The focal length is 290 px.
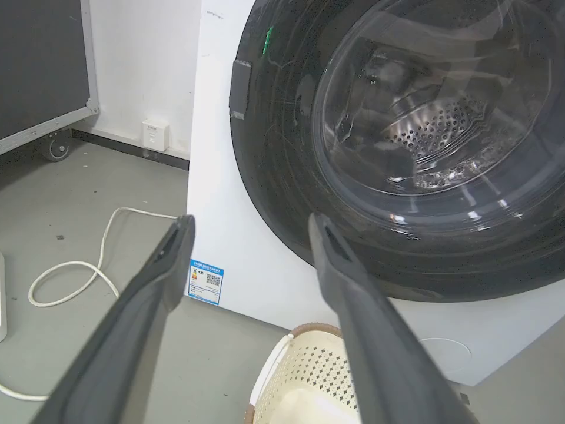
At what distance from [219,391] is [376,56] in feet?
1.841

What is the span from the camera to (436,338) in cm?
52.3

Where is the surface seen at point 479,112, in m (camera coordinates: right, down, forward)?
(0.238, -0.121, 0.359)

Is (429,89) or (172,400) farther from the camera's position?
(172,400)

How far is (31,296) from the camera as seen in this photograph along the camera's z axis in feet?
1.758

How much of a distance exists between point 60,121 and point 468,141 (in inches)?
42.74

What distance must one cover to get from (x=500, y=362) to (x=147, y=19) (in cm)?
121.0

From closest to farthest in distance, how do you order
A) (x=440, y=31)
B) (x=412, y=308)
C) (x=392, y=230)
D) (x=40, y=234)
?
(x=440, y=31), (x=392, y=230), (x=412, y=308), (x=40, y=234)

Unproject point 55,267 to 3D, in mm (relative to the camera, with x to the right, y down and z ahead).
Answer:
(-506, 125, 588)

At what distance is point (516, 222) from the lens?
371 millimetres

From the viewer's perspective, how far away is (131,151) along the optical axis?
109.1 centimetres

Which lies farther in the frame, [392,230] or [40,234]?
[40,234]

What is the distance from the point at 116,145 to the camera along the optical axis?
1.086 m

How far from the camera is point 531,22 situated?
11.43 inches

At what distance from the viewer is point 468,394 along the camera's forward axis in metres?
0.594

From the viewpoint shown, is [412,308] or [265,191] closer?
[265,191]

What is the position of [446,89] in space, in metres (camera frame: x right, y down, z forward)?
(0.195, -0.146, 0.352)

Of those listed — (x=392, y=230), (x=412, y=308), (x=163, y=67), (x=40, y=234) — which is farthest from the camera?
(x=163, y=67)

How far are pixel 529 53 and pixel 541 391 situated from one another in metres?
0.710

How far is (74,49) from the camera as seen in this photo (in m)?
0.817

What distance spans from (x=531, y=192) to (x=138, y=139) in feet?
3.730

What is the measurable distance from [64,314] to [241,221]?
0.416m

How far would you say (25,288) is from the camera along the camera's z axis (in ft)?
1.800
